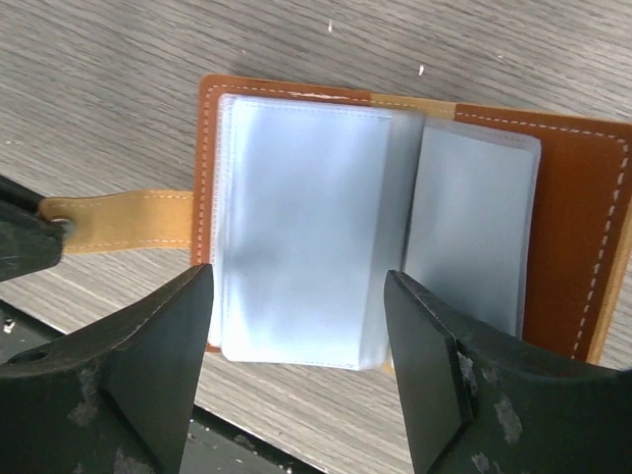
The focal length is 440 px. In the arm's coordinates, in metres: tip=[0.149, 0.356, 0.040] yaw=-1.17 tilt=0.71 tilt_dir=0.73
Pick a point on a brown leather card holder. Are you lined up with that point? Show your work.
Brown leather card holder: at (582, 219)
Spot straight below the gripper: (297, 277)
Gap right in the image ~ 0.079 m
Gap up in the image ~ 0.028 m
Image right, in the arm's axes = (cos(yaw), sin(yaw)) = (cos(-1.17), sin(-1.17)) = (0.390, -0.921)
Image up, in the arm's axes = (-sin(yaw), cos(yaw)) = (0.921, 0.390)
Move = gap right * image right + gap up * image up = 0.079 * (0.390, -0.921) + 0.028 * (0.921, 0.390) = (0.057, -0.062) m
Target = tip + move = (0.149, 0.356) + (0.057, -0.062) = (0.206, 0.294) m
Length of the move = sqrt(0.057**2 + (-0.062)**2) = 0.084 m
Lined up (within 0.02 m)? 0.084 >= 0.02, so no
